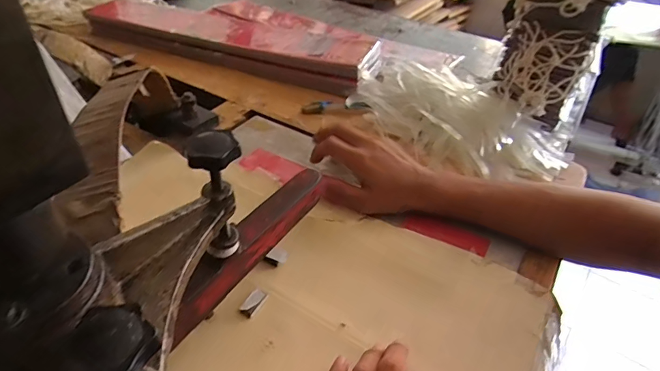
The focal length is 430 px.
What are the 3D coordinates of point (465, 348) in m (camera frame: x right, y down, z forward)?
(0.112, 0.135, 0.355)

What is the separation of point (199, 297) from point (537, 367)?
0.927 feet

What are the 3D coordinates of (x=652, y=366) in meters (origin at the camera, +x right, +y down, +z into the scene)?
(1.014, 0.570, 1.348)

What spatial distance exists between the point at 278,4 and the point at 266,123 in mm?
690

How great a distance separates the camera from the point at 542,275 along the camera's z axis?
1.406 ft

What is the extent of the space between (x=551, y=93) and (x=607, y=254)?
257mm

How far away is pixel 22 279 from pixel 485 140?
1.674 feet

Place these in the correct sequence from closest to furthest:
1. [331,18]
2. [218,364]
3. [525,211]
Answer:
[218,364], [525,211], [331,18]

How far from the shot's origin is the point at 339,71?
692 millimetres

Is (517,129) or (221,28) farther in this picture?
(221,28)

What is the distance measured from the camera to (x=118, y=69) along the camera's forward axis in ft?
2.511

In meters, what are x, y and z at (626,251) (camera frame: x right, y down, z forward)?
(0.290, 0.065, 0.420)

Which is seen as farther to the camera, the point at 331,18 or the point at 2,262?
the point at 331,18

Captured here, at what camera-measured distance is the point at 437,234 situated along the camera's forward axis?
0.452m

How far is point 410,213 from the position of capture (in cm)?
46.7

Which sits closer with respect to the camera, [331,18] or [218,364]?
[218,364]

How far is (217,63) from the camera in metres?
0.775

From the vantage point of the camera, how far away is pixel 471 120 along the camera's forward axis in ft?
1.881

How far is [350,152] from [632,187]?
2498 millimetres

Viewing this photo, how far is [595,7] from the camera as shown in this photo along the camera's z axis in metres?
0.553

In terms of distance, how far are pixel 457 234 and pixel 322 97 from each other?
1.110 feet

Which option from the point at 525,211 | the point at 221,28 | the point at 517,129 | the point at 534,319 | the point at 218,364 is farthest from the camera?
the point at 221,28

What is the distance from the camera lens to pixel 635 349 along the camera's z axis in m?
1.369
